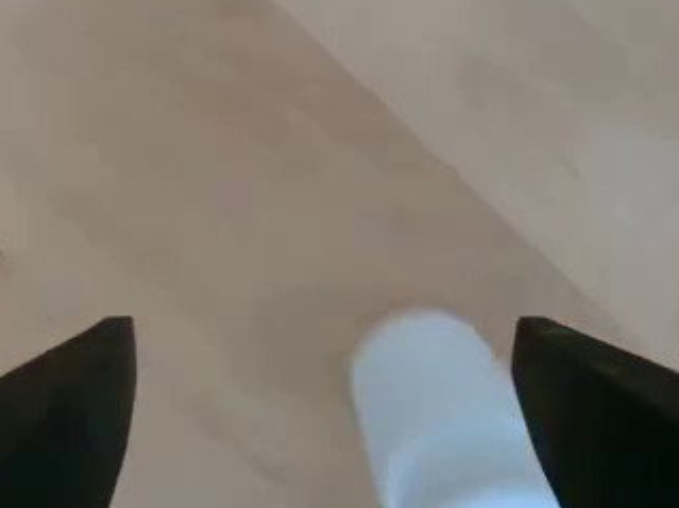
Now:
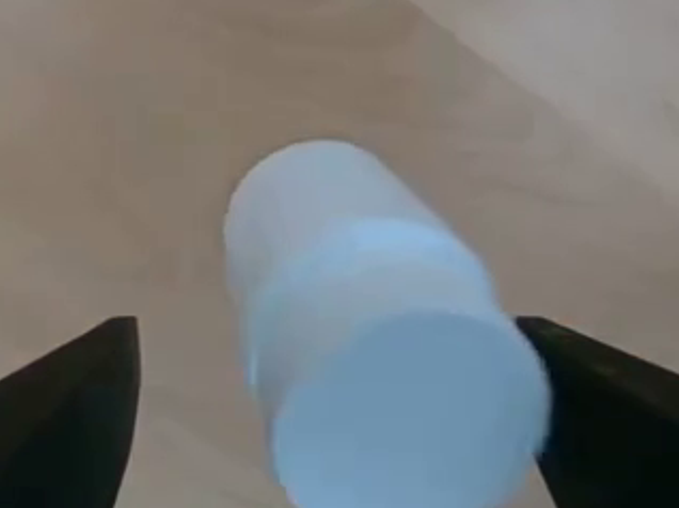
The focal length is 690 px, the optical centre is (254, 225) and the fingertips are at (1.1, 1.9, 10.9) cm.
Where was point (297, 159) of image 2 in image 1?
[413, 335]
